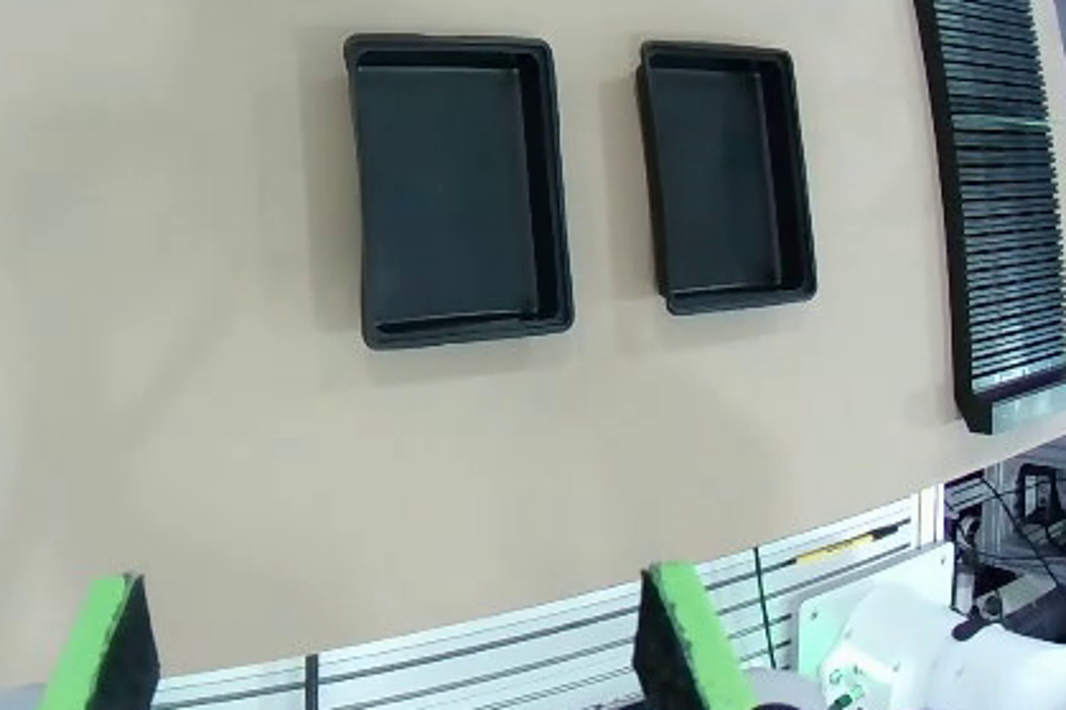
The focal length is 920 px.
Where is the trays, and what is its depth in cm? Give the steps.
Position in the image: (459, 189)
Endpoints: (449, 36), (469, 341)
Size in pixels = √((469 - 449)² + (341 - 36)²) = 306 px
True size ≈ 19.1 cm
Depth = focal length × true size / size in pixels = 920 × 19.1 / 306 = 57.4 cm
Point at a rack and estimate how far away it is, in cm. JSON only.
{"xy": [1001, 169], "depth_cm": 72.4}
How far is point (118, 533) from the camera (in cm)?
52.8
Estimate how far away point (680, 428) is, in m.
0.640
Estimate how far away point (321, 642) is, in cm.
56.6
